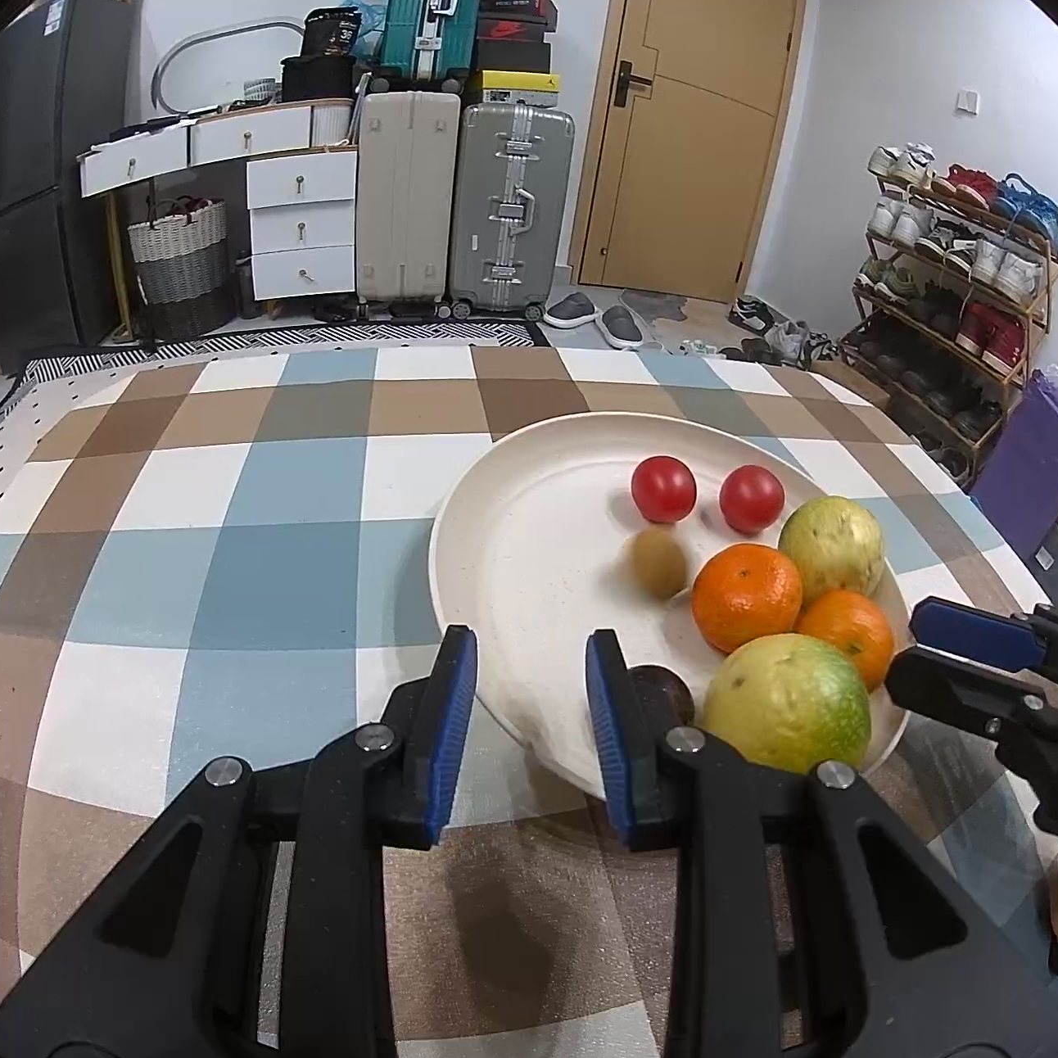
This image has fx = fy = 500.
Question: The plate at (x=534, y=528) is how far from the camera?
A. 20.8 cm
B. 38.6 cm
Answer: A

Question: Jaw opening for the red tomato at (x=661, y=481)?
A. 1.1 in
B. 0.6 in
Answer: A

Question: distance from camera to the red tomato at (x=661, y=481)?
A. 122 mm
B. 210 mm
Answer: B

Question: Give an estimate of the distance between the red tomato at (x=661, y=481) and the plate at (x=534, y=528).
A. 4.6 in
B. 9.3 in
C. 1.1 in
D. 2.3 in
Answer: D

